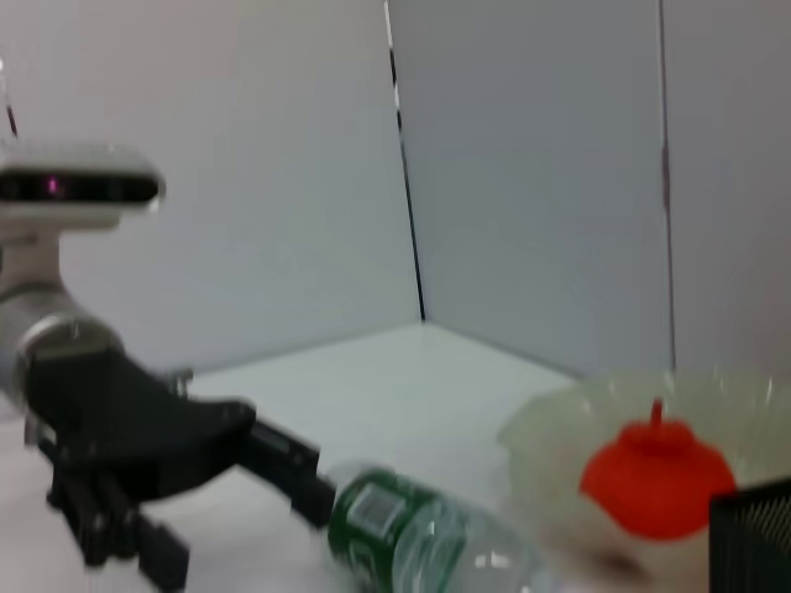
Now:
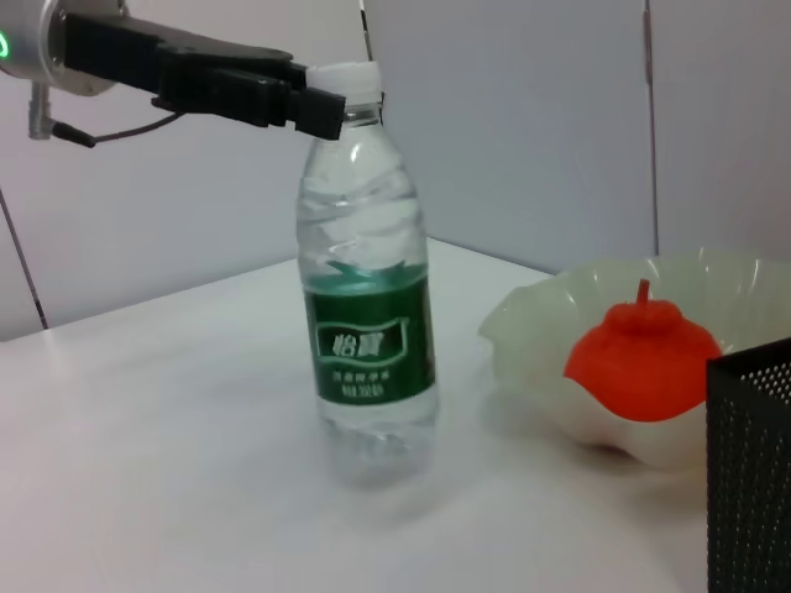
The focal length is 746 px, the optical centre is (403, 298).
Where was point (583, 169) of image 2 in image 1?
[602, 280]
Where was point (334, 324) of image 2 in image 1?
moved
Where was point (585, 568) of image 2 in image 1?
out of view
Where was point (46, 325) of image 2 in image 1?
hidden
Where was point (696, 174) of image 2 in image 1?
[710, 295]
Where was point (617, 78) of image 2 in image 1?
[636, 200]
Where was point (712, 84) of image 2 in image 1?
[725, 214]
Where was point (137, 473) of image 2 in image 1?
hidden
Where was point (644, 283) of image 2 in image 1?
[657, 405]
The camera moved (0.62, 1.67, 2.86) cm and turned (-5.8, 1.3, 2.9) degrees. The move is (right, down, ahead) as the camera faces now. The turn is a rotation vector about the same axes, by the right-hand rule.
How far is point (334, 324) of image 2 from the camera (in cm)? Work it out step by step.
Match in image 1: it moved, so can't triangulate
Depth ≈ 35.7 cm
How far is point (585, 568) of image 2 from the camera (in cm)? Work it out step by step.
Match in image 1: out of view, so can't triangulate
Depth ≈ 32.3 cm
